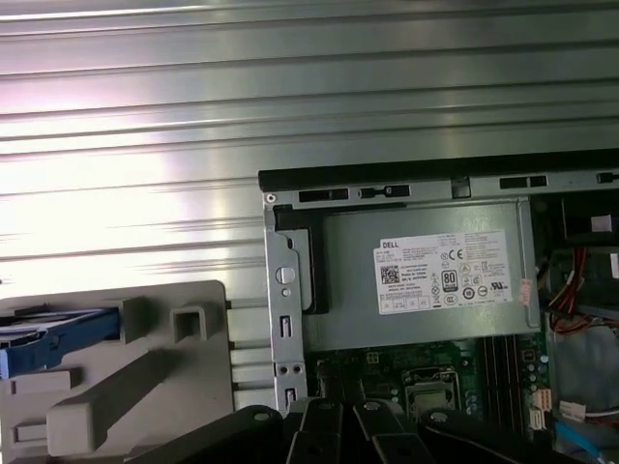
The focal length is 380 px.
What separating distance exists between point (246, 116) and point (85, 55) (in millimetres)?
172

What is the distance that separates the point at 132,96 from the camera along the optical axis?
377mm

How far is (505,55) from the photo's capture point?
38.5cm

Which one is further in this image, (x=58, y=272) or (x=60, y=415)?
(x=58, y=272)

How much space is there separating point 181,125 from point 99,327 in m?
0.201

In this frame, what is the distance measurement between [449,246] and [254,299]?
0.209 m

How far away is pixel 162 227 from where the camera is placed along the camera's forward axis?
14.66 inches

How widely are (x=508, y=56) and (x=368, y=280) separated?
317 mm

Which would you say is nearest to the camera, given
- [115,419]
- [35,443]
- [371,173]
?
[371,173]

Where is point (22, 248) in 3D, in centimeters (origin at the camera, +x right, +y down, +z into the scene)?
(-28.0, 1.2, 36.9)

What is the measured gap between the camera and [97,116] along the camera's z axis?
375 millimetres

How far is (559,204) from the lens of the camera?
0.224 m

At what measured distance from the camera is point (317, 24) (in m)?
0.382

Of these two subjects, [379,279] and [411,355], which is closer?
[379,279]

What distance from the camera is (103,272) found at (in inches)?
14.55

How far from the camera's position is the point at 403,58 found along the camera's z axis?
383 mm

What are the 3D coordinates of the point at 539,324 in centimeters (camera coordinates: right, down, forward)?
(13.2, 5.0, 21.8)

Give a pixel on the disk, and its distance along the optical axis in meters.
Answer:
(54, 333), 0.241 meters
